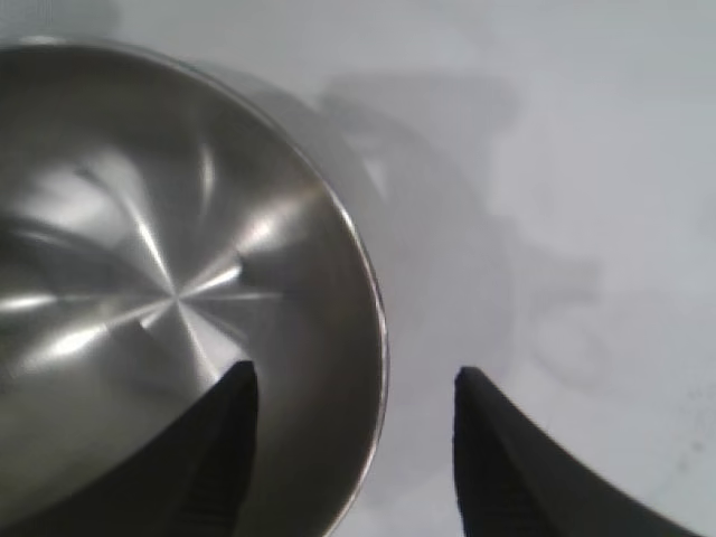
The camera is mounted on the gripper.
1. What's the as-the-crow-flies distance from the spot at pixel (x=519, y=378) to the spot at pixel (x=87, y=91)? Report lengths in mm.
Somewhere around 255 millimeters.
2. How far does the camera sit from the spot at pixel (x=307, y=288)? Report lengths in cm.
29.6 centimeters from the camera.
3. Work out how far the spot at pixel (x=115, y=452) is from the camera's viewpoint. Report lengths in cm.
I'd estimate 29.9 centimeters.
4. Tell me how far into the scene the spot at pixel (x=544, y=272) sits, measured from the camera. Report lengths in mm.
That's 296 millimeters.
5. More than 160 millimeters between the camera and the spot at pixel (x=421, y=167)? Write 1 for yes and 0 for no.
1
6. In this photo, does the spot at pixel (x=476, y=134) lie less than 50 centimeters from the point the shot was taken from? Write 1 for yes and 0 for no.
1
